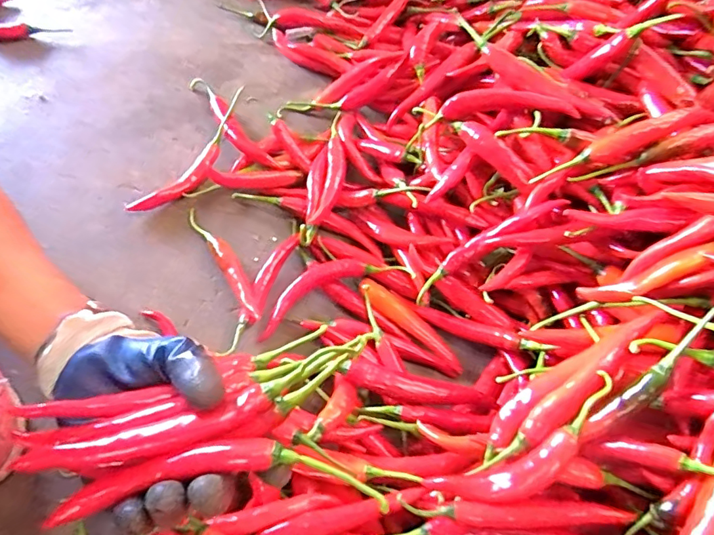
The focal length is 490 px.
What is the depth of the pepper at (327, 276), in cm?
45.1
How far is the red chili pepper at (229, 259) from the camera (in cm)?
45.7
